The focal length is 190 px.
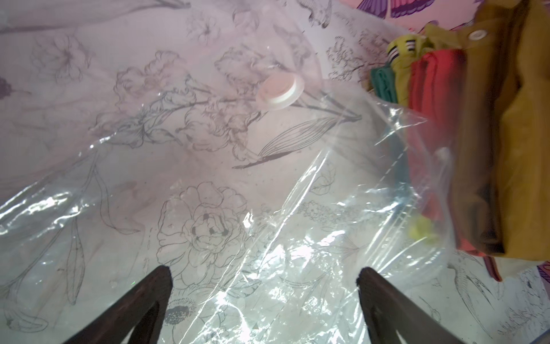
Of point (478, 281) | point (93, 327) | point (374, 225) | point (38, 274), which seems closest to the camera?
point (93, 327)

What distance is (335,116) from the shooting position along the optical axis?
349 mm

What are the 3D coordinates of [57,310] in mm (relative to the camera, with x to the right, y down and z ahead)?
(-181, 116, 168)

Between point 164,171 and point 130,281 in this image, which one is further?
point 164,171

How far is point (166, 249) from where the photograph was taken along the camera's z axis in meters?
0.208

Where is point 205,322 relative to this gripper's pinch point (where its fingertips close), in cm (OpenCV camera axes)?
(-6.3, 10.1, 10.8)

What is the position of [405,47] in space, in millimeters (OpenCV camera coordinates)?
(234, -188, 321)

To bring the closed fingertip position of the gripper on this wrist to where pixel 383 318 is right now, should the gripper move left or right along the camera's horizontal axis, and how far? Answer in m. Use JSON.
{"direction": "right", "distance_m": 0.049}

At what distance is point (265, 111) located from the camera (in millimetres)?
298

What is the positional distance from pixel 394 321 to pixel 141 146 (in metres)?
0.257

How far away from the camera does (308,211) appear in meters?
0.279

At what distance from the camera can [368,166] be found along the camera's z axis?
1.139 ft

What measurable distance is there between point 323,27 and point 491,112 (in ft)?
1.050

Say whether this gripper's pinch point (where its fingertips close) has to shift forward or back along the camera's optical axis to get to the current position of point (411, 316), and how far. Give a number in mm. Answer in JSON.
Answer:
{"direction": "back", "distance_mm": 32}

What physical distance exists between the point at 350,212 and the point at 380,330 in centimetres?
24.2

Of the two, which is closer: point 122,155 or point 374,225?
point 122,155

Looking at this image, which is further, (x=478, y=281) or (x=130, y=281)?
(x=478, y=281)

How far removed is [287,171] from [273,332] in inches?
7.31

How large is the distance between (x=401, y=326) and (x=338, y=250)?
229 mm

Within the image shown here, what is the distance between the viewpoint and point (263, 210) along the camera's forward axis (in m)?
0.256

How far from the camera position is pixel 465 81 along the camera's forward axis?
23.8 centimetres

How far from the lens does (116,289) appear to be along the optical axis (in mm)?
185

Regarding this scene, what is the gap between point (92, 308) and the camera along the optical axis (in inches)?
6.92

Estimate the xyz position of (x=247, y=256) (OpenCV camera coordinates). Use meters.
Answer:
(-0.022, 0.100, 0.235)

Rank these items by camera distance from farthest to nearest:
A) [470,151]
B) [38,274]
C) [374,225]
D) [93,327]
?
1. [374,225]
2. [470,151]
3. [38,274]
4. [93,327]

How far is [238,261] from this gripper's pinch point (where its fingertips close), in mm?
148

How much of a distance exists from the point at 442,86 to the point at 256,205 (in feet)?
0.959
